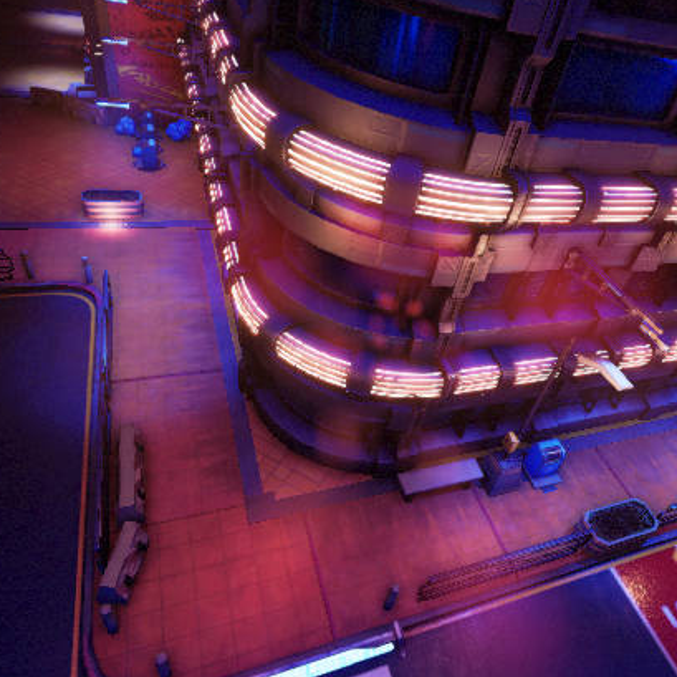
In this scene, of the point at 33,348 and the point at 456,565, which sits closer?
the point at 456,565

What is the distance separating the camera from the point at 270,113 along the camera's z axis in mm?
9670

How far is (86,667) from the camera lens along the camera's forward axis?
11369 mm

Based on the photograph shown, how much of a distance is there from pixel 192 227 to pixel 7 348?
28.9 feet

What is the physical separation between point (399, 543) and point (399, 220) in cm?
859

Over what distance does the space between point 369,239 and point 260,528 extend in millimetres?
8084

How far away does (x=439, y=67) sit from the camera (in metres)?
8.73

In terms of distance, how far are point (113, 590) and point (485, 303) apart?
10.4 meters

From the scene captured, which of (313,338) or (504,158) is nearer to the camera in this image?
(504,158)

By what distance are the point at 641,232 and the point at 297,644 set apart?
12.1m

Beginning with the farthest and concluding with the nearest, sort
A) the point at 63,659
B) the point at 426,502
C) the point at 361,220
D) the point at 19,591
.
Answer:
1. the point at 426,502
2. the point at 19,591
3. the point at 63,659
4. the point at 361,220

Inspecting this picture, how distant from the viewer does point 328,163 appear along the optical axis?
8.99m

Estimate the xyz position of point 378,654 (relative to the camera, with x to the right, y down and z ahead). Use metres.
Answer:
(0.97, 7.17, 12.03)

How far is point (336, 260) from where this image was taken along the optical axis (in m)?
11.9

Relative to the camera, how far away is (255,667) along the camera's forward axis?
11559mm

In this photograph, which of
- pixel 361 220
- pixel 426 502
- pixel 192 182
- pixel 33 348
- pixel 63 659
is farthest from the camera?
pixel 192 182

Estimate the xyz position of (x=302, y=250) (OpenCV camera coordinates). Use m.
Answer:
(-0.78, -2.08, 12.70)

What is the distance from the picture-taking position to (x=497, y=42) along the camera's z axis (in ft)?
26.6

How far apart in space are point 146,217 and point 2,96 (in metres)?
14.1

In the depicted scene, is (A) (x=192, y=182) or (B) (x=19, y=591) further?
(A) (x=192, y=182)

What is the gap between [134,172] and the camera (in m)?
26.5

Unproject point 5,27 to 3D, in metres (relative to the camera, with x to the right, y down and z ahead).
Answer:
(-22.23, -21.15, 38.78)

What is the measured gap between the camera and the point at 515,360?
12705 millimetres
